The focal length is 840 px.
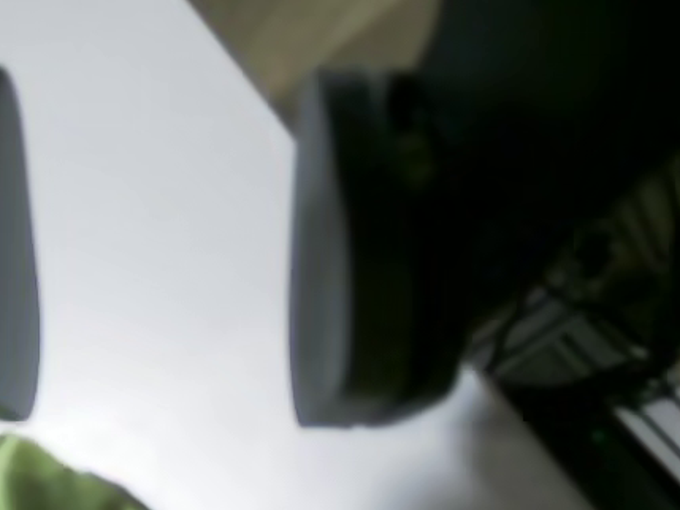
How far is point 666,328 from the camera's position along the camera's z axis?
0.84 metres

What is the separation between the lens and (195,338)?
0.16 m

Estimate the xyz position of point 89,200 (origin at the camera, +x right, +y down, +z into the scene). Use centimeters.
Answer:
(-6.2, -1.4, 20.4)

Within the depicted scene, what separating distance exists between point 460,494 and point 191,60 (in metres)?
0.14

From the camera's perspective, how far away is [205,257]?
0.17 m

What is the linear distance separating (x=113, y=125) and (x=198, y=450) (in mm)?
109

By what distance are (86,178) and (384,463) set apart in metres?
0.12

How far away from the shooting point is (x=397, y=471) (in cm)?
12.5

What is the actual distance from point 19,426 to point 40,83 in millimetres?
127

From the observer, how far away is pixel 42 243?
204mm

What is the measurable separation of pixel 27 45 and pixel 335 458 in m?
0.20

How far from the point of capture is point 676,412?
808 millimetres

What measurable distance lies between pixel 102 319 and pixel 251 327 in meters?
0.04

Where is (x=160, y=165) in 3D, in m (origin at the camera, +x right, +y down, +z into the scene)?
(-0.042, -0.022, 0.198)

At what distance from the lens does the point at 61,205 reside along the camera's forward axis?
209mm

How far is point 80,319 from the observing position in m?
0.18

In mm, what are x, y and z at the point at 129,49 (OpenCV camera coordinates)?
(-60, -60, 238)

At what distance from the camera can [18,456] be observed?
5.34 inches
